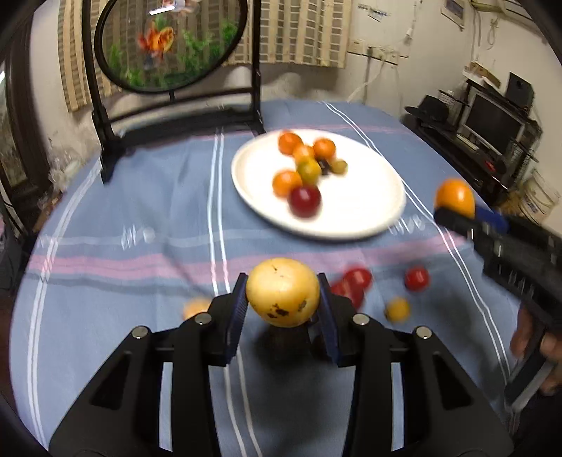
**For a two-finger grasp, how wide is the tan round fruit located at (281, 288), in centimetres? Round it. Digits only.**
3

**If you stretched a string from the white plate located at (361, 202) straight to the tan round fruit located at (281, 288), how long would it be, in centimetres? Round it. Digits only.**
24

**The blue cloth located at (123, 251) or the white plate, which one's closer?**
blue cloth

